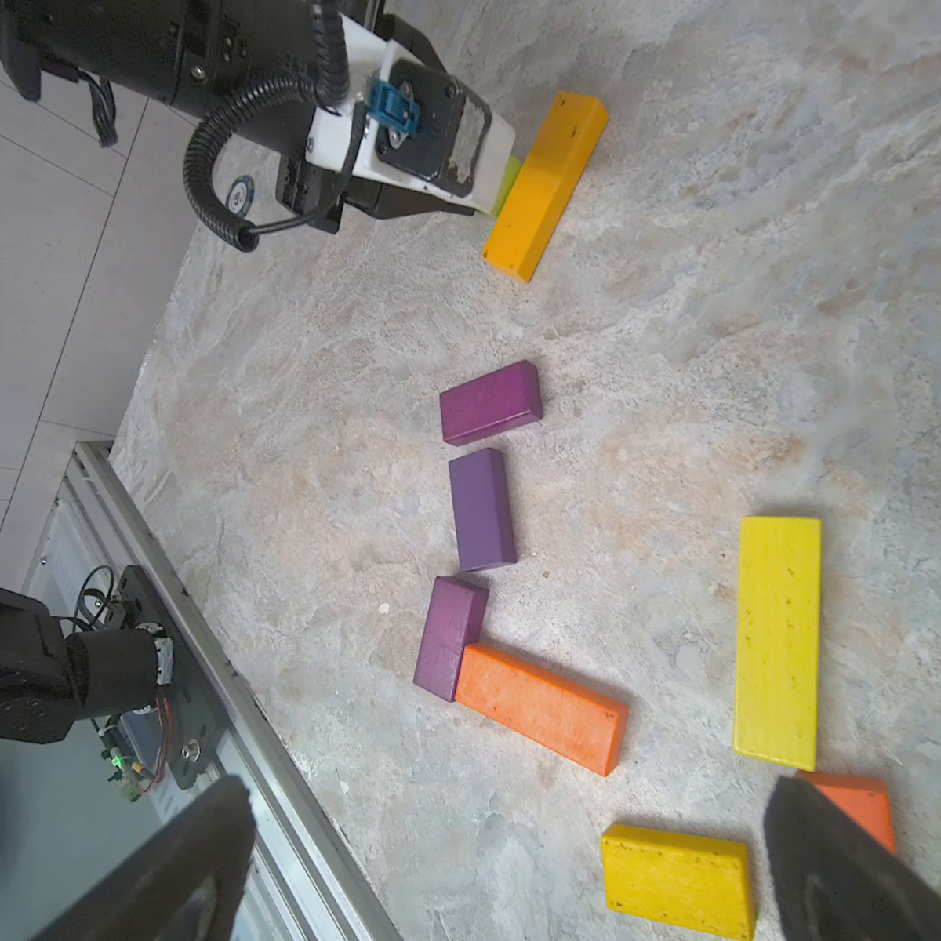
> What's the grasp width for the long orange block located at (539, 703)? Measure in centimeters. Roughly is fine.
3 cm
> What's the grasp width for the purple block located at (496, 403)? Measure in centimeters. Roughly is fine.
3 cm
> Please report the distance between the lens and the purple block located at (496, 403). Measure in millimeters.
299 mm
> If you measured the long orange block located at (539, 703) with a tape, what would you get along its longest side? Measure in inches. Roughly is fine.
4 in
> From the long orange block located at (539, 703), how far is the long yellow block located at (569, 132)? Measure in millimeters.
286 mm
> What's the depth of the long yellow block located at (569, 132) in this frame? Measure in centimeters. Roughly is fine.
29 cm
